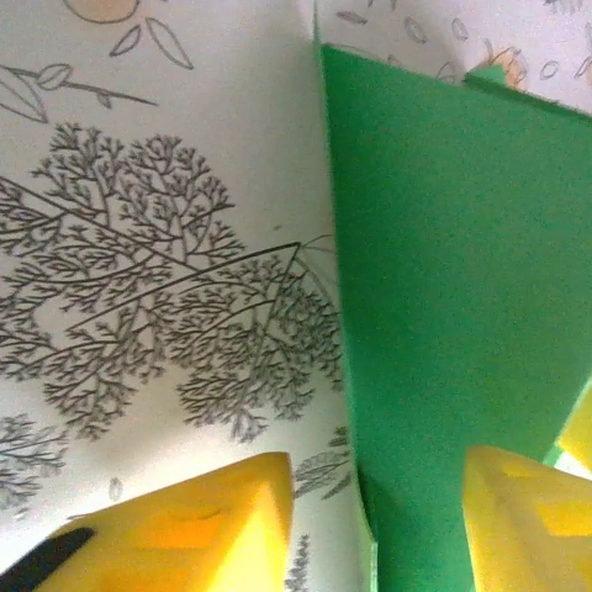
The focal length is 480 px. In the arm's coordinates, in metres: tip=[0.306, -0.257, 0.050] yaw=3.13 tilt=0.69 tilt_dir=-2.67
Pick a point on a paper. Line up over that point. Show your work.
Paper: pixel (479, 196)
Where the gripper would land: (300, 419)
Error right in the image ≈ 0.019 m
Error up in the image ≈ 0.053 m
Image right, in the arm's axes = (cos(yaw), sin(yaw)) = (cos(3.13), sin(3.13)) = (-1.000, 0.012)
Image up, in the arm's axes = (-sin(yaw), cos(yaw)) = (-0.012, -1.000)
Move = error right × image right + error up × image up = 0.019 × (-1.000, 0.012) + 0.053 × (-0.012, -1.000) = (-0.020, -0.053) m
Goal = tip + move = (0.306, -0.257) + (-0.020, -0.053) = (0.286, -0.310) m
Distance to move = √((-0.020)² + (-0.053)²) = 0.057 m
Already lined up (within 0.02 m)? 0.057 ≥ 0.02, so no
